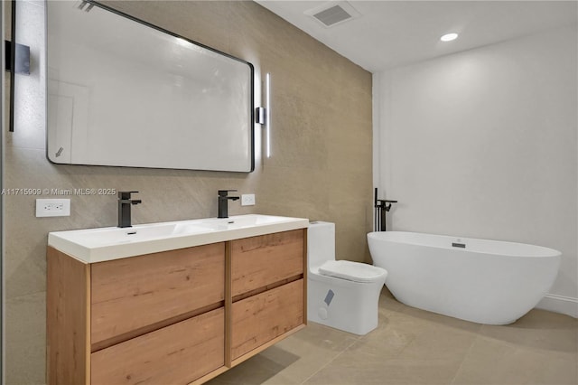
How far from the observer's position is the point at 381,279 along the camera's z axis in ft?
8.43

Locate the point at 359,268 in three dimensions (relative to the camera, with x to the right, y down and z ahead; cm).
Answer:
(58, 62, 276)

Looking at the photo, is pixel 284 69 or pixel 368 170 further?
pixel 368 170

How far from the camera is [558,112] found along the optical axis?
3014mm

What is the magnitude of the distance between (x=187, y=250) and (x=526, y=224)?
10.3 feet

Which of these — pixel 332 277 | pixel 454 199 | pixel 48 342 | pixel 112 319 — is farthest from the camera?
pixel 454 199

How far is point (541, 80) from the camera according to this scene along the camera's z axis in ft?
10.2

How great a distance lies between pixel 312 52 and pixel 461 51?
160 centimetres

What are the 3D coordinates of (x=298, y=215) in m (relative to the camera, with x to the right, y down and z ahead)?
(0.09, 0.21, 3.05)

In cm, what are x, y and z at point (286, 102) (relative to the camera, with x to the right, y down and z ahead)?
(-2, -78, 293)

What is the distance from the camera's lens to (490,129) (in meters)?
3.36

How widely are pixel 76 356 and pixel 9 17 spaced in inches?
59.7

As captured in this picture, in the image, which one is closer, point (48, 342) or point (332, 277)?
point (48, 342)

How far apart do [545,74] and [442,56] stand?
97cm

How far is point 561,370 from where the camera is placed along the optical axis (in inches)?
80.2

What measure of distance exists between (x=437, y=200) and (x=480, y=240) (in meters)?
0.59

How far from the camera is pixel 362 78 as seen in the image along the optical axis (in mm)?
4004

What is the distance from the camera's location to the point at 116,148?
186 cm

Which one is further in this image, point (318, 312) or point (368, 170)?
point (368, 170)

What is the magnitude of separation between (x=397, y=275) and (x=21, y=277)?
2.73 metres

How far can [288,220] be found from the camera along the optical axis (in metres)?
2.16

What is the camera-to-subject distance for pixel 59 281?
1487mm

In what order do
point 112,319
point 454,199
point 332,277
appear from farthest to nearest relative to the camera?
point 454,199 → point 332,277 → point 112,319
